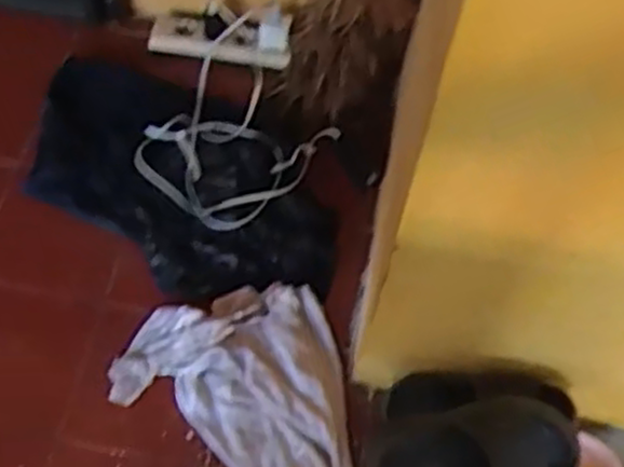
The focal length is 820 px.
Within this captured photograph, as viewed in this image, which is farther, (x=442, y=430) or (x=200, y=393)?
(x=200, y=393)

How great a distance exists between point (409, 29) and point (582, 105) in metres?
0.608

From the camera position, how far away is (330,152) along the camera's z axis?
133.6 centimetres

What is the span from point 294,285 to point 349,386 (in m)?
0.168

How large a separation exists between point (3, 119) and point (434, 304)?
0.888 metres

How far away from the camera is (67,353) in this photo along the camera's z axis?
1.204m

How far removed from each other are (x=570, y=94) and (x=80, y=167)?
2.939 feet

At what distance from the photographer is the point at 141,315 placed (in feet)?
3.952

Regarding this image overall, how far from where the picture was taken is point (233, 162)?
132.6 centimetres

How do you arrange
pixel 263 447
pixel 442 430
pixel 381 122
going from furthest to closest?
pixel 381 122, pixel 263 447, pixel 442 430

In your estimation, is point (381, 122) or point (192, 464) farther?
point (381, 122)

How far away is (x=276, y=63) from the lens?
1405mm

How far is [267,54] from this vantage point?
4.615ft

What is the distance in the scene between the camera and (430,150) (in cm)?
69.2

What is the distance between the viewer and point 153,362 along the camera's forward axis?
116.5 cm

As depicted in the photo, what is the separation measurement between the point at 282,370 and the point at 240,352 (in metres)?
0.064

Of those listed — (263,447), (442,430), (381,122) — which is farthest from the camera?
(381,122)

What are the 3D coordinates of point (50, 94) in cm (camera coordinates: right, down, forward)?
(-44.9, -23.9, 140.5)

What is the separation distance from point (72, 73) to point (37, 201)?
254 mm

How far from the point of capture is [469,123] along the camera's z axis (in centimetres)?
65.6

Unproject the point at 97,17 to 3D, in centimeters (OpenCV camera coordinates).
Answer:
(-38.0, -38.3, 144.7)

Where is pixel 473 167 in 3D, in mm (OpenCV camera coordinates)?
(139, -57, 703)
